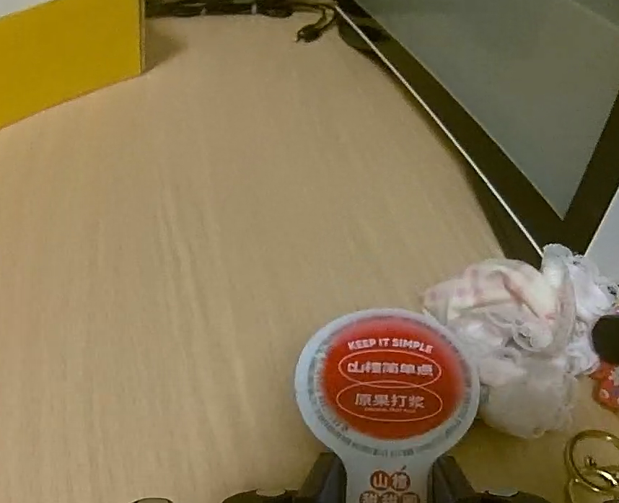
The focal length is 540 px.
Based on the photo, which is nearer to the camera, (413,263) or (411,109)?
(413,263)

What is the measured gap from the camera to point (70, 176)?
0.809 feet

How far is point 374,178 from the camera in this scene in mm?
252

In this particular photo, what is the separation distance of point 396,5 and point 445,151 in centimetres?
11.9

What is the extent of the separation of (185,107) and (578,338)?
0.777 feet

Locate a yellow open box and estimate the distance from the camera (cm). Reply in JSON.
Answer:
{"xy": [16, 58], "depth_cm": 26.2}

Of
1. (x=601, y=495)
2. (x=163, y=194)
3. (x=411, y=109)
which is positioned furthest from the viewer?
(x=411, y=109)

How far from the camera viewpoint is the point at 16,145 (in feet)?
0.884

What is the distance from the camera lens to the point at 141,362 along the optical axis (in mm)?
170

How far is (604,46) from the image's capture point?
0.165 meters

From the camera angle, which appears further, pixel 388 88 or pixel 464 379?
pixel 388 88

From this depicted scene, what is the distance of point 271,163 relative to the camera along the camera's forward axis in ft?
0.842

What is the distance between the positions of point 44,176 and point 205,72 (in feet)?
0.433

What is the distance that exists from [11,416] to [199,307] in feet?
0.249

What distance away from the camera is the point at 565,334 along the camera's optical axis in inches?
6.14

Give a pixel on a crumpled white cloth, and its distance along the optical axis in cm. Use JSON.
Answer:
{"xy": [521, 325], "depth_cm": 16.0}

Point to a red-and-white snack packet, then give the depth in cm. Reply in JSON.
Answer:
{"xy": [387, 382], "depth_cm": 14.1}

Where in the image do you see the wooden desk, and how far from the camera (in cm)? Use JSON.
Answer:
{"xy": [95, 296], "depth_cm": 19.0}

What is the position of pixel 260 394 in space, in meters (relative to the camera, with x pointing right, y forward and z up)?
(-0.016, 0.163, -0.043)

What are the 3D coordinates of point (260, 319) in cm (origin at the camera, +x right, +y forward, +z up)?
(-1.7, 18.5, -2.3)

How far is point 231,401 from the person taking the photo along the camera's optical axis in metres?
0.160
